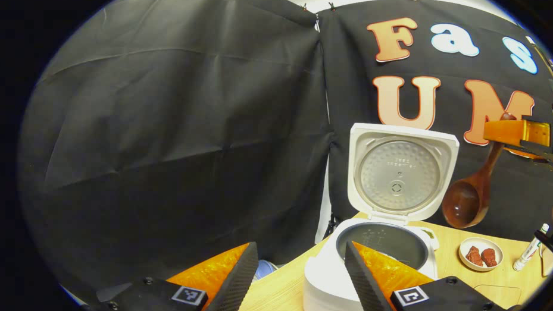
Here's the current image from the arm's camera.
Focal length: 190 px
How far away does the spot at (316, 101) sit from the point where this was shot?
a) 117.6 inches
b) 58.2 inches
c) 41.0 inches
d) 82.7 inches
c

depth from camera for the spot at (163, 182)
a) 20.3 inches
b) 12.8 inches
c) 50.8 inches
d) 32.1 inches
a

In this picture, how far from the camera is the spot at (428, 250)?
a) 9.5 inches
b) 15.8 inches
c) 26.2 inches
a

